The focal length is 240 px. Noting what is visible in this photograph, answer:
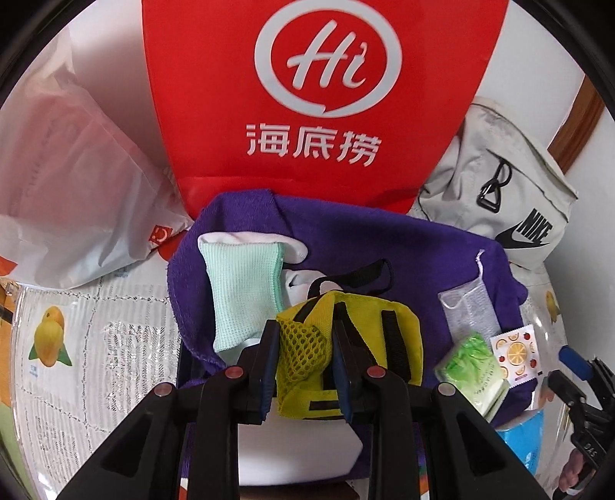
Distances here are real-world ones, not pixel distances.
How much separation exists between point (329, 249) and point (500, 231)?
222 mm

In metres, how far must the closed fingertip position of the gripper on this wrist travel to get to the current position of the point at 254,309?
0.037

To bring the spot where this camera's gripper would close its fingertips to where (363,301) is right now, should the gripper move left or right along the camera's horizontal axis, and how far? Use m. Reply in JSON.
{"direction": "right", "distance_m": 0.038}

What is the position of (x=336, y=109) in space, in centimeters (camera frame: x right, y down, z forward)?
(2.1, -10.1, 12.5)

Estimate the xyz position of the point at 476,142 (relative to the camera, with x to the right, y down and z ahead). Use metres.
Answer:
(0.188, -0.136, 0.177)

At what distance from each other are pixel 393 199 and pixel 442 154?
6.4 cm

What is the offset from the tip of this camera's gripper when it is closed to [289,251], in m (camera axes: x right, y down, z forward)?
(-0.010, -0.047, 0.048)

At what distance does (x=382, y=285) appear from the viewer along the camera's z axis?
0.669ft

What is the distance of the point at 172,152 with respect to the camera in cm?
14.6

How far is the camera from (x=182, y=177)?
170 millimetres

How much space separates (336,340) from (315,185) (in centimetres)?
13.1

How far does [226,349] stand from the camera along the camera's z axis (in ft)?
0.444

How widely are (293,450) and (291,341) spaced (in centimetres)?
5.6

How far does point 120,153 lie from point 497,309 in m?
0.399

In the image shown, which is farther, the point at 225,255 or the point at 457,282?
the point at 457,282

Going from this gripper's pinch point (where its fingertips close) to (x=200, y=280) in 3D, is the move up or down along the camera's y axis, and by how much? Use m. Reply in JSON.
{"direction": "up", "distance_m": 0.026}

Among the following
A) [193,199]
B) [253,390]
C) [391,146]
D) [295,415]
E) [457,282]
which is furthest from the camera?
[457,282]

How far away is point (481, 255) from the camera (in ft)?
0.737

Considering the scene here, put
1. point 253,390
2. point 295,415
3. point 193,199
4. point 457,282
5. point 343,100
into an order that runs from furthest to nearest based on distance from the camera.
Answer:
point 457,282 > point 193,199 > point 343,100 > point 295,415 > point 253,390

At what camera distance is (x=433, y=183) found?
0.785 ft

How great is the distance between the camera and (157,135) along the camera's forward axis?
0.151m

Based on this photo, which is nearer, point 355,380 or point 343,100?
point 355,380

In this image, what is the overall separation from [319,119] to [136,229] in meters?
0.169

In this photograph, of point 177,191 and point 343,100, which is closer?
point 343,100

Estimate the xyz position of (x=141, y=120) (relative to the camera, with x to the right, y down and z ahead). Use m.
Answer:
(-0.137, -0.124, 0.135)

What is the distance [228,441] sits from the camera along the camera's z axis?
0.155 feet

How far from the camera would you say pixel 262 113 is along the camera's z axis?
0.417ft
